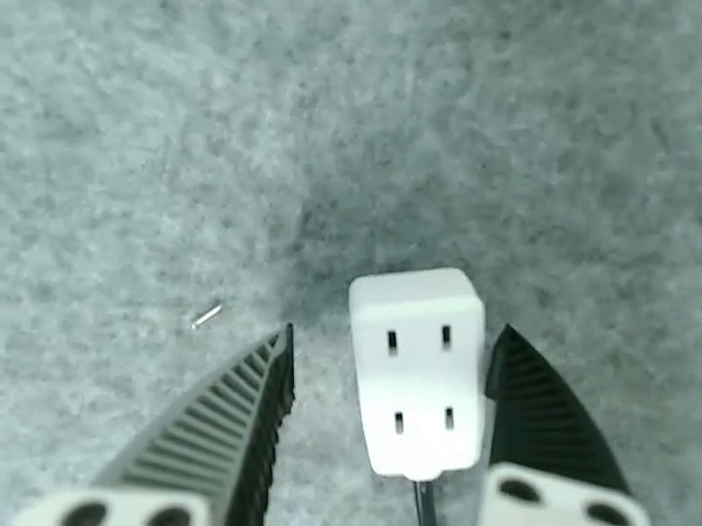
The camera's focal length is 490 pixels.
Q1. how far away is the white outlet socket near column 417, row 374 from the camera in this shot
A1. About 10.6 cm.

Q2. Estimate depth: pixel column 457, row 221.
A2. About 12.2 cm from the camera.

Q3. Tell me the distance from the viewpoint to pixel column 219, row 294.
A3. Its depth is about 12.4 cm.

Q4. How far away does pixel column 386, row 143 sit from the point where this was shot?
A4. It's roughly 11.5 cm from the lens.

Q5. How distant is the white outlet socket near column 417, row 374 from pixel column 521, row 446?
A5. Roughly 2.9 cm in a straight line.

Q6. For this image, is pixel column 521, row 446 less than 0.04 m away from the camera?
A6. no

